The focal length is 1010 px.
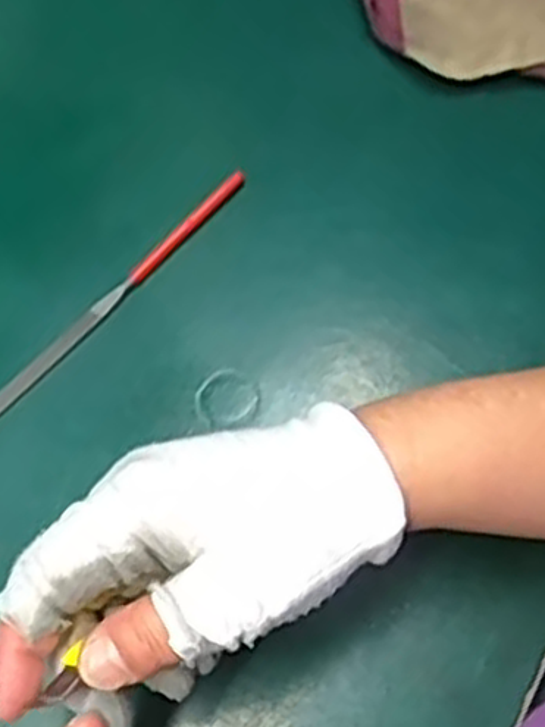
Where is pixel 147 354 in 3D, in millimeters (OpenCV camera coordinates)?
(-52, -3, 423)

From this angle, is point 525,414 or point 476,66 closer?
point 525,414

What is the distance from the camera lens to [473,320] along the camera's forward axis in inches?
16.84

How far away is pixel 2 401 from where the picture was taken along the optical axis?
1.349 ft

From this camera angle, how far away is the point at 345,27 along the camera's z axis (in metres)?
0.48

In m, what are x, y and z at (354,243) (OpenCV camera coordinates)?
(0.034, -0.048, 0.437)

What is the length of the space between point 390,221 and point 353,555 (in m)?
0.18

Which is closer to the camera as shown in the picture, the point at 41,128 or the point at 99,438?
the point at 99,438

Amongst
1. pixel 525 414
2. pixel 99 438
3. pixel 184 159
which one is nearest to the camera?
pixel 525 414

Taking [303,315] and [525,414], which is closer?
[525,414]

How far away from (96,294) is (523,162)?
0.612ft

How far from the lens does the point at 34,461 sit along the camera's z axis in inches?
15.79

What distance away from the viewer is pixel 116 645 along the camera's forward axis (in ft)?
0.92

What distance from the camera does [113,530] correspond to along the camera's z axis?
0.29 meters

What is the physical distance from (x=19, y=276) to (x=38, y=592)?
18.4cm

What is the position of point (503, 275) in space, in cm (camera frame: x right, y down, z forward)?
(9.5, -3.4, 43.7)

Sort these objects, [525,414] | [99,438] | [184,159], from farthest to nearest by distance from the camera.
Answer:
[184,159], [99,438], [525,414]

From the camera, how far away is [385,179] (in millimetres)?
447

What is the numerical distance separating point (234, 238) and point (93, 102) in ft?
0.31

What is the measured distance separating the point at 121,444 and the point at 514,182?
19.7cm

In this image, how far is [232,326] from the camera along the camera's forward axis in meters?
0.43

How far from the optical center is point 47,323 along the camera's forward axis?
42.4cm

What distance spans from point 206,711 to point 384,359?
0.16 m
